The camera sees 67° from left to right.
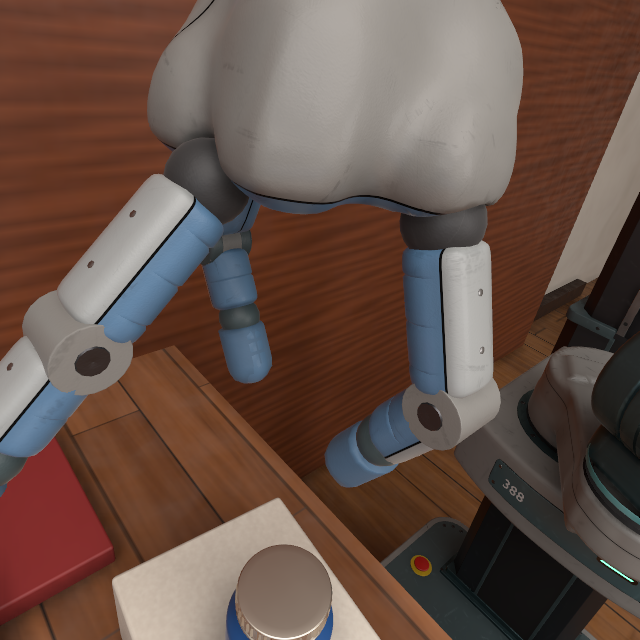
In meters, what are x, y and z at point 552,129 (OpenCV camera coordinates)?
(0.742, -0.608, 1.546)

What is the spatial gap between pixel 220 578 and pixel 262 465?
221 millimetres

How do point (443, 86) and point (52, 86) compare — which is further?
point (52, 86)

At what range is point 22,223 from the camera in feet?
2.177

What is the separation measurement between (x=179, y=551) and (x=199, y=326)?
58.8 centimetres

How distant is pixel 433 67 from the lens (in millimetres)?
111

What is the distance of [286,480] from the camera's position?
606 millimetres

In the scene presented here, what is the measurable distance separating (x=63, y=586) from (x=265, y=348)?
1.304 feet

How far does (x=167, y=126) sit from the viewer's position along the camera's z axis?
0.130 meters

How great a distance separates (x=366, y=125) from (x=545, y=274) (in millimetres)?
2274

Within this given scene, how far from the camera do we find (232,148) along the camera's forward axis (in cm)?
10.9

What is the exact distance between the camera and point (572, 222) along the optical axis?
2061mm

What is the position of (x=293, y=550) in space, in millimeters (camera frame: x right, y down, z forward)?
(-17, 149, 313)

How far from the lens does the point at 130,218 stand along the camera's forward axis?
0.395ft

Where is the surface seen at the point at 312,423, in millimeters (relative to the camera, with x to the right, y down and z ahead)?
(-22, 305, 1429)

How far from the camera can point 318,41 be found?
9.8cm

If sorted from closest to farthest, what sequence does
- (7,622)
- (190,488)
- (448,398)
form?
(448,398) → (7,622) → (190,488)

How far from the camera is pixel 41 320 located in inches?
4.73

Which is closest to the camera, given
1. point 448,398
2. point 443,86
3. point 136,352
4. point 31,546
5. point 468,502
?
point 443,86

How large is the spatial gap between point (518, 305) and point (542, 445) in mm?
1705

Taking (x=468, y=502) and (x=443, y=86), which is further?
(x=468, y=502)

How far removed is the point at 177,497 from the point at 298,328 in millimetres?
645

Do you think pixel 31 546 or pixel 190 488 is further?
pixel 190 488
